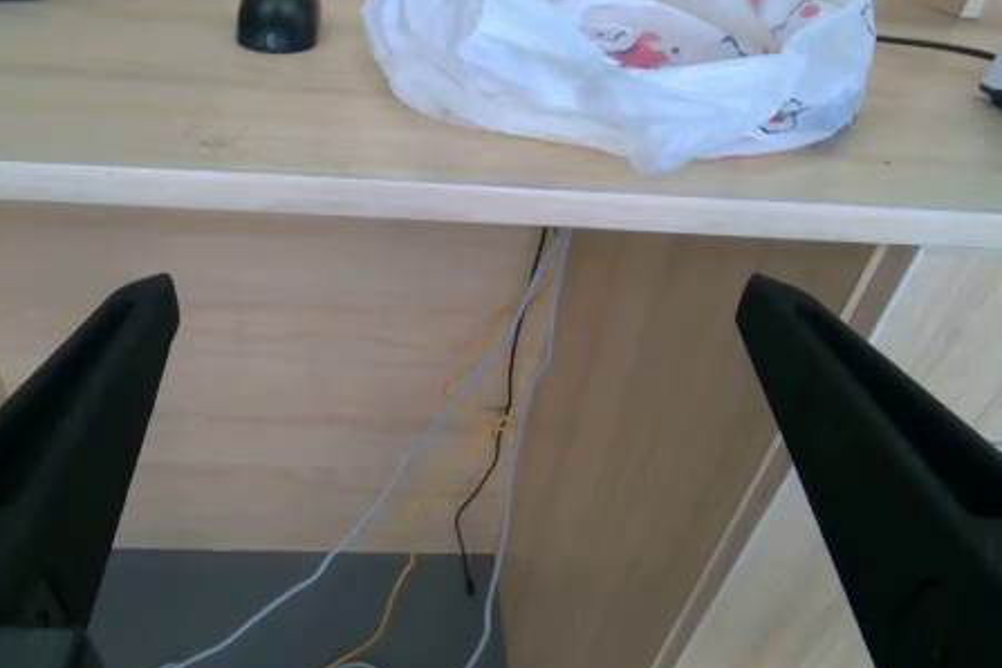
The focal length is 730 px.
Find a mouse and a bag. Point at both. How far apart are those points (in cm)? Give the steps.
Mouse: at (279, 21), depth ~ 43.8 cm
Bag: at (651, 34), depth ~ 43.2 cm
Gap across the image ~ 22.3 cm
Depth gap = 43.8 - 43.2 = 0.6 cm
Total distance = sqrt(gap across the image**2 + depth gap**2) = sqrt(22.3**2 + 0.6**2) = 22.3 cm
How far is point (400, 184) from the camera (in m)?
0.323
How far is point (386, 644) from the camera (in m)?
1.093
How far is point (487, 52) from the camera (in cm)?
31.3
